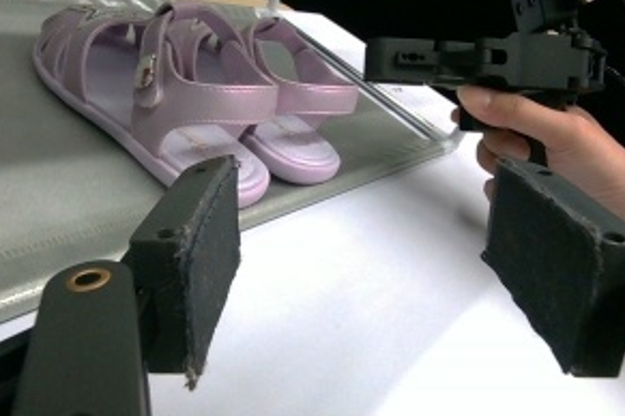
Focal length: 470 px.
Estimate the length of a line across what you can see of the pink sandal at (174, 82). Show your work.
Physical size ≈ 8.3 cm
Endpoints: (123, 144), (224, 22)
Size in pixels = √((224 − 123)² + (144 − 22)²) = 158 px
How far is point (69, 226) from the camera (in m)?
0.187
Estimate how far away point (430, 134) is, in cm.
43.2
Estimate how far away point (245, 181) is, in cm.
22.9
